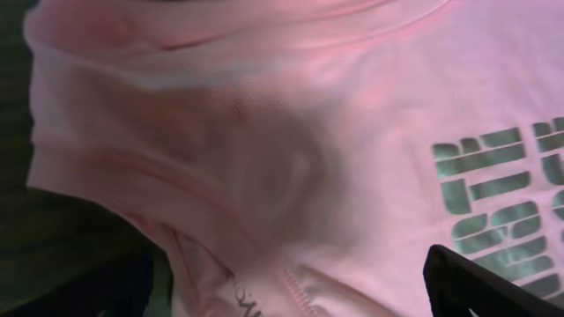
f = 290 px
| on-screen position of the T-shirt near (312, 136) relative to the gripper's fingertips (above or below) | Above. |
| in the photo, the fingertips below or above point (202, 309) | Above. |
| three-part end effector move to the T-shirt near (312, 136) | 1.5 cm to the right, then 1.9 cm up, then 6.2 cm forward. |
